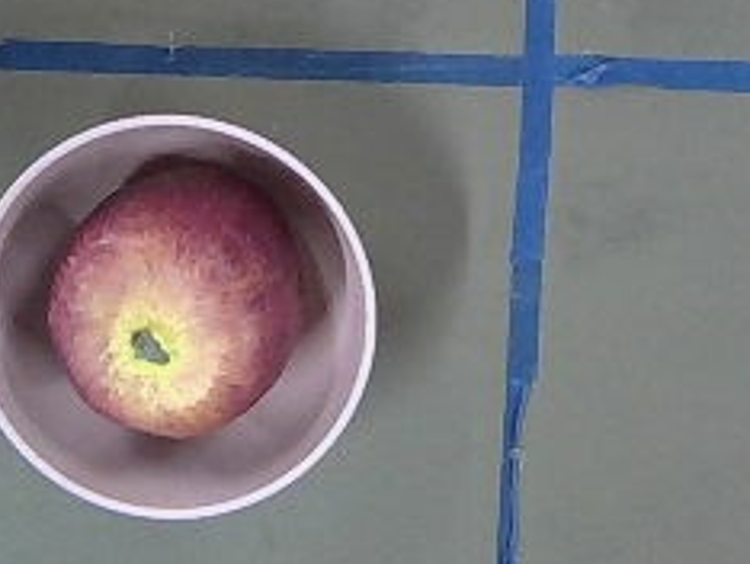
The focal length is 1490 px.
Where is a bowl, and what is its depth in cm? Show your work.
Location: (113, 466)
Opposite edges: (171, 116), (171, 517)
Apparent span = 517 - 116 = 401 px
Actual span: about 11.8 cm
Distance = focal length * actual span / apparent span = 1490 * 11.8 / 401 = 43.8 cm
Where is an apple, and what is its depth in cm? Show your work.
Location: (177, 280)
Opposite edges: (83, 397), (273, 207)
Apparent span = sqrt((273 - 83)^2 + (397 - 207)^2) = 269 px
Actual span: about 7.7 cm
Distance = focal length * actual span / apparent span = 1490 * 7.7 / 269 = 42.7 cm
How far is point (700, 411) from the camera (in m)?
0.48
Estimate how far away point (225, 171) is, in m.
0.46
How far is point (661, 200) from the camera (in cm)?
47.7
